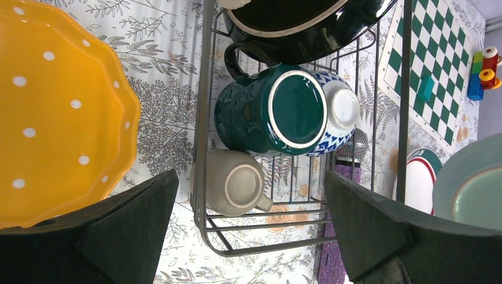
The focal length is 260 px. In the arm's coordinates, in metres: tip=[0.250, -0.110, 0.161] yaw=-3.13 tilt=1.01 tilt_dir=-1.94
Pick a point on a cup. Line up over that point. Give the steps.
Cup: pixel (231, 180)
Spot straight below the gripper: (187, 167)
Error right in the picture ≈ 0.025 m
Error up in the picture ≈ -0.010 m
Picture right, in the arm's axes = (cos(yaw), sin(yaw)) = (cos(-3.13), sin(-3.13)) = (-1.000, -0.012)
Picture up, in the arm's axes = (-sin(yaw), cos(yaw)) = (0.012, -1.000)
Move = error right × picture right + error up × picture up = 0.025 × (-1.000, -0.012) + (-0.010) × (0.012, -1.000) = (-0.025, 0.010) m
Target = tip + move = (0.250, -0.110) + (-0.025, 0.010) = (0.225, -0.100) m
Distance to move = √((-0.025)² + 0.010²) = 0.027 m
Lined up before moving (within 0.02 m)? 0.027 ≥ 0.02, so no
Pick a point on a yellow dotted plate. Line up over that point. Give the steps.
Yellow dotted plate: pixel (53, 112)
Spot straight below the gripper: (187, 167)
Error right in the picture ≈ -0.111 m
Error up in the picture ≈ 0.048 m
Picture right, in the arm's axes = (cos(yaw), sin(yaw)) = (cos(-3.13), sin(-3.13)) = (-1.000, -0.012)
Picture up, in the arm's axes = (-sin(yaw), cos(yaw)) = (0.012, -1.000)
Move = error right × picture right + error up × picture up = -0.111 × (-1.000, -0.012) + 0.048 × (0.012, -1.000) = (0.112, -0.047) m
Target = tip + move = (0.250, -0.110) + (0.112, -0.047) = (0.362, -0.157) m
Distance to move = √(0.112² + (-0.047)²) = 0.121 m
Lined up before moving (within 0.02 m)? 0.121 ≥ 0.02, so no
